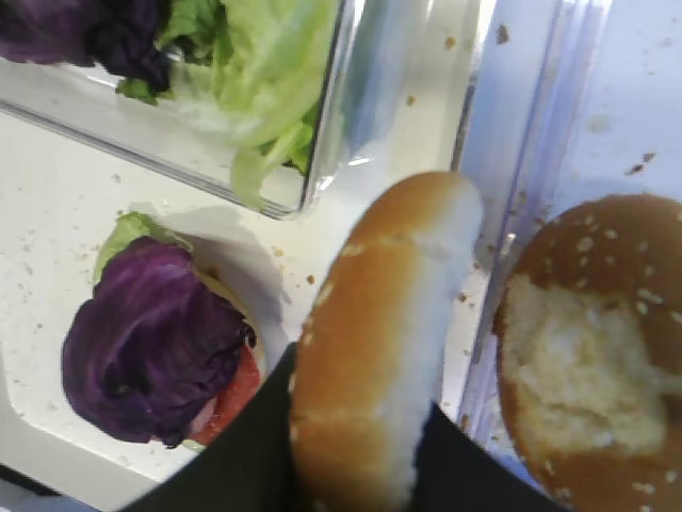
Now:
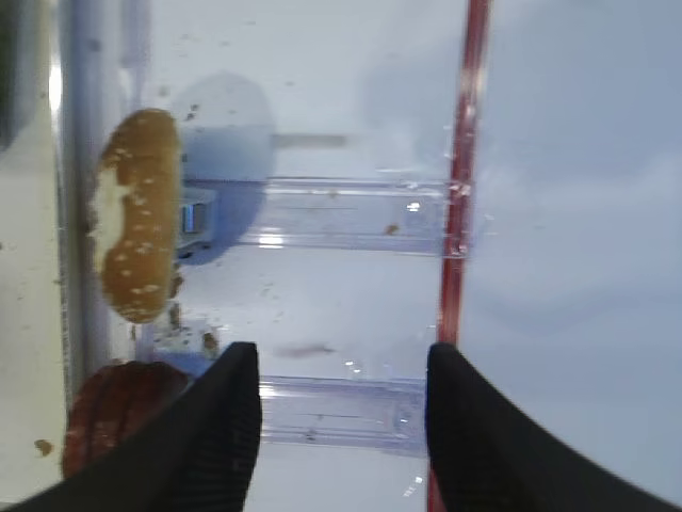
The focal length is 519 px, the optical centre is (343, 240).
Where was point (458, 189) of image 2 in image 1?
out of view
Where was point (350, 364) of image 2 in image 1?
out of view
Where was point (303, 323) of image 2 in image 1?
out of view
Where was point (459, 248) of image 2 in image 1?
out of view
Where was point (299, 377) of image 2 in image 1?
out of view
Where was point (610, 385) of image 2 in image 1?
out of view
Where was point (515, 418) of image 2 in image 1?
on the gripper
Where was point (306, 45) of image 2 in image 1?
out of view
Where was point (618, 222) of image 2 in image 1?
out of view
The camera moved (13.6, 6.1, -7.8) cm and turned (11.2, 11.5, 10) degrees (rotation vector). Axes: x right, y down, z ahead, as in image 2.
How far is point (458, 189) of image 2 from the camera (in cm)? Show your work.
Same point in image 1: out of view, so can't triangulate
Depth: about 25.5 cm
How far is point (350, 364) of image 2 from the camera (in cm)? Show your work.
Same point in image 1: out of view, so can't triangulate
Depth: about 27.8 cm
